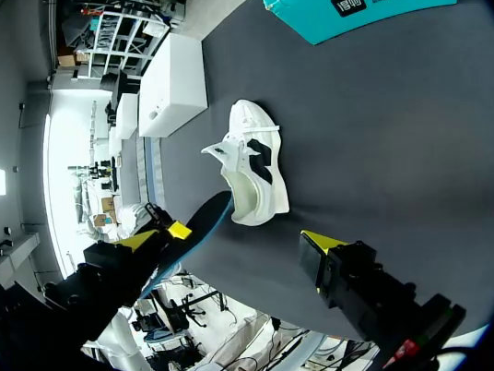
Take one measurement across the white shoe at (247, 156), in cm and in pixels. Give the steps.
True size ~ 25.1 cm
Endpoints: (229, 115), (274, 214)
Apparent size = sqrt((274 - 229)**2 + (214 - 115)**2) = 109 px
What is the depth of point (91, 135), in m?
3.177
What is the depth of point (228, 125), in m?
0.557
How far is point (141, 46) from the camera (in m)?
3.505
